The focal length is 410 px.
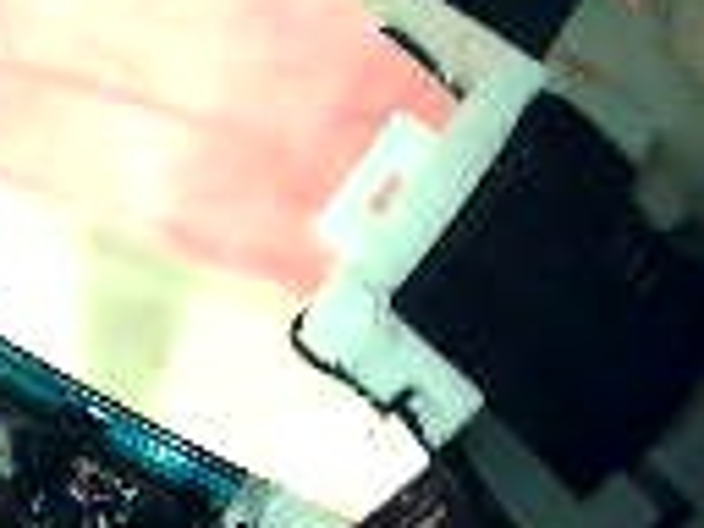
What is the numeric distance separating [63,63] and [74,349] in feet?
0.608

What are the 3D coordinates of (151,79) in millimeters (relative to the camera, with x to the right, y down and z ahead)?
(-90, -94, 179)

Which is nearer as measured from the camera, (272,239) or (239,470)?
(272,239)

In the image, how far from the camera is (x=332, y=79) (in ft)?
0.592

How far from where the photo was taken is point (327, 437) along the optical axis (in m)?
0.238

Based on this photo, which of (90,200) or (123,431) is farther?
(123,431)

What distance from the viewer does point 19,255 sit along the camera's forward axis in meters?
0.211

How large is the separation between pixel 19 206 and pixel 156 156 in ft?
0.352

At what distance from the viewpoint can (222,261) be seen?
208 mm

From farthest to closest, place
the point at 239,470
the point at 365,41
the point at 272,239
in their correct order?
the point at 239,470
the point at 272,239
the point at 365,41

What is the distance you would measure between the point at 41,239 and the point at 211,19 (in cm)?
16.6

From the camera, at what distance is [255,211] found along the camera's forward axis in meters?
0.199

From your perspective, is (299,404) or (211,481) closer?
(299,404)

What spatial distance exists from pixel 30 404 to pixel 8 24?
361 millimetres

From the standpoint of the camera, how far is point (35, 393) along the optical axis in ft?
1.025

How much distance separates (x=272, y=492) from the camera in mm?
299

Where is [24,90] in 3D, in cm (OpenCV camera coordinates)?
(-17.4, -10.8, 17.8)

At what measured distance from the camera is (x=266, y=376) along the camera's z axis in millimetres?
228

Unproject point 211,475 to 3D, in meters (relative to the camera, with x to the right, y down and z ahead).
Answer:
(-0.109, 0.183, 0.315)

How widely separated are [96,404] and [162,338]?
0.533 feet

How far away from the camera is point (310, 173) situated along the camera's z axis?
0.193 metres

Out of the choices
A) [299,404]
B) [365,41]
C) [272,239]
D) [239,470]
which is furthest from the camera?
[239,470]

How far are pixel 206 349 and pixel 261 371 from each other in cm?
3.4
